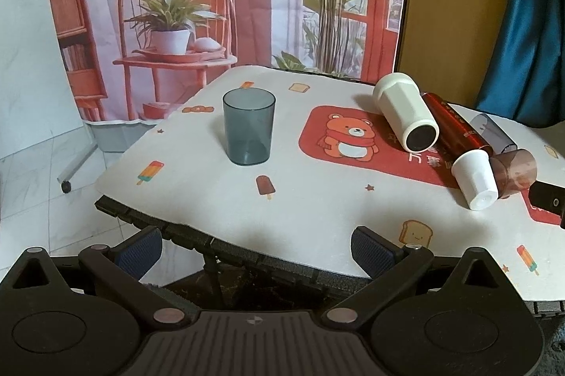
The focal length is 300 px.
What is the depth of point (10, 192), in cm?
105.1
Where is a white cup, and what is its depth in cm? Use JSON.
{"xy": [471, 170], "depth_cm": 32.2}
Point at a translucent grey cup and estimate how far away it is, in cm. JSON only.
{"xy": [248, 108], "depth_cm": 37.5}
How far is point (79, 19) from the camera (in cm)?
83.6
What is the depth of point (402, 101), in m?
0.429
